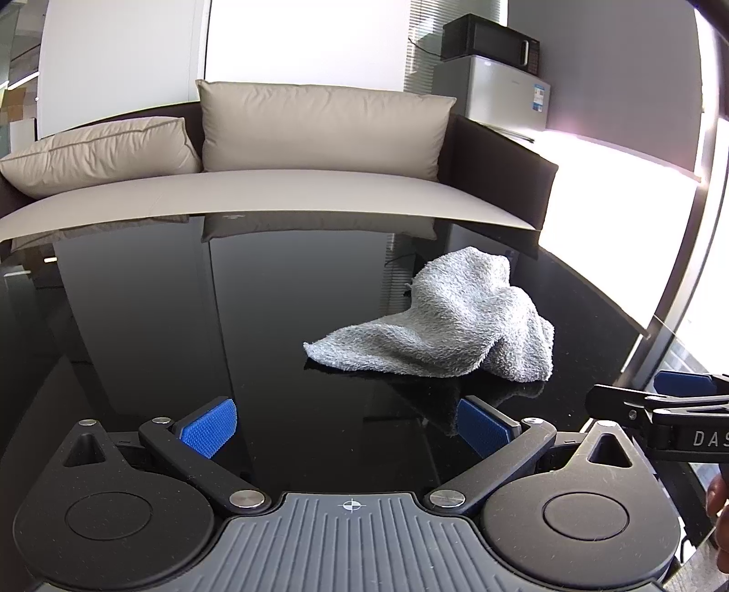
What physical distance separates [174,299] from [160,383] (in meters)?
0.116

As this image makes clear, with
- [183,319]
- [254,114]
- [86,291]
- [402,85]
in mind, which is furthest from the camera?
[402,85]

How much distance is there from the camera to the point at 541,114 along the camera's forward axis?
1.223m

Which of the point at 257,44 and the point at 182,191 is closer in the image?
the point at 182,191

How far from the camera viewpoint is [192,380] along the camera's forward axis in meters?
0.211

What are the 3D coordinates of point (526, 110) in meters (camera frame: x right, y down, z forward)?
(0.832, -0.980, 1.211)

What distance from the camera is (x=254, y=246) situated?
1.325 feet

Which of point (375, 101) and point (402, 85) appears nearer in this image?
point (375, 101)

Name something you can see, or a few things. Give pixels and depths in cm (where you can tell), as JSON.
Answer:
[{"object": "glossy black table", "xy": [159, 328], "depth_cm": 25.6}, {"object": "grey terry towel", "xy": [449, 326], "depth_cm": 21.7}, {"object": "silver fridge", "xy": [501, 91], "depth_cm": 116.4}, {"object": "black microwave", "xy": [492, 38]}, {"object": "dark sofa", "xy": [501, 168], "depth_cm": 94.9}]

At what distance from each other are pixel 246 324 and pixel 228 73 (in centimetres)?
145.6

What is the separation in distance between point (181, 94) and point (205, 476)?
161.8 centimetres

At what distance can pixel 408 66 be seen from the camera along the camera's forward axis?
1.478 m

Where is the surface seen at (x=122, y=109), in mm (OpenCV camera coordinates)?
(-1032, -962, 1072)

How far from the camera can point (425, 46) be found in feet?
4.567

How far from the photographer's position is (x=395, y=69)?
3.944ft

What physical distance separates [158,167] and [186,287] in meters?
0.968

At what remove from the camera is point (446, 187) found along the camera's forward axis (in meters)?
1.082

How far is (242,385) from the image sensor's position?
21.1 cm
